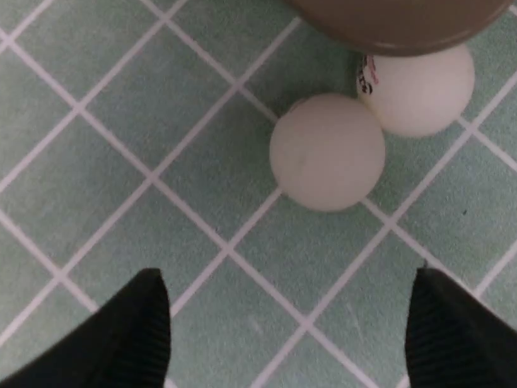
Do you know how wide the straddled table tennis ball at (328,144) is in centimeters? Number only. 4.0
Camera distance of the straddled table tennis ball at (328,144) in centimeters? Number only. 18.8
